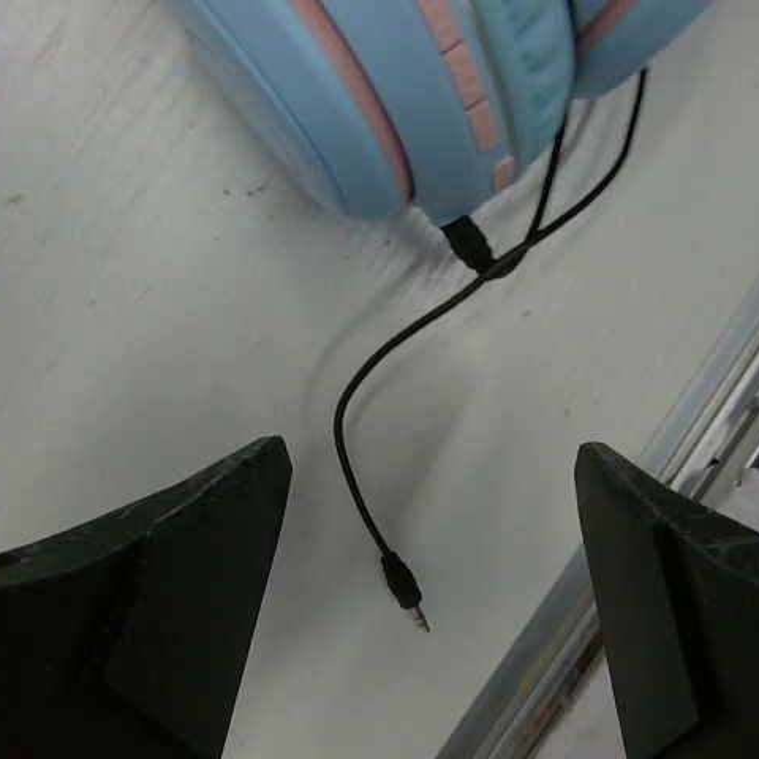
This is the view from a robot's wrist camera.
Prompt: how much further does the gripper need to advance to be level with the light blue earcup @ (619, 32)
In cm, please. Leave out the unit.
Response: 4.4

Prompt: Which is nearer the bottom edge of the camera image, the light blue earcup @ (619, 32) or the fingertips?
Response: the fingertips

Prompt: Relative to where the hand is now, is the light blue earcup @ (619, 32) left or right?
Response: right

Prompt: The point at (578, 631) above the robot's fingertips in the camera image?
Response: no

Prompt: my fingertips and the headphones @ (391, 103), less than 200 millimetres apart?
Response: yes

